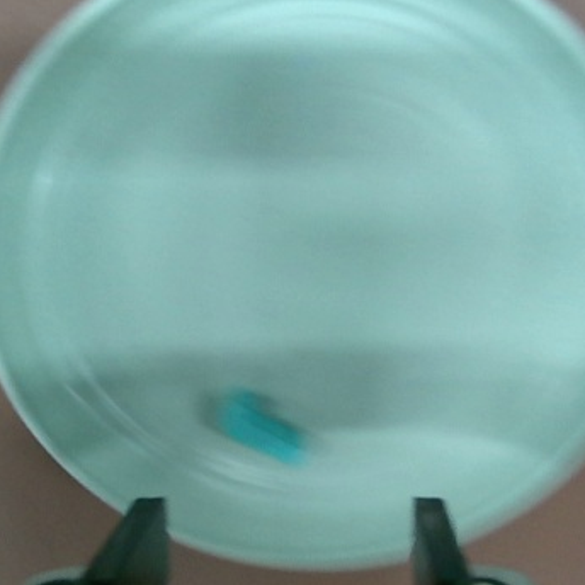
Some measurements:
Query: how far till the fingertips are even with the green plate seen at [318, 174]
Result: 38 millimetres
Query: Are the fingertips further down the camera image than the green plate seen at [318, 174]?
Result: yes
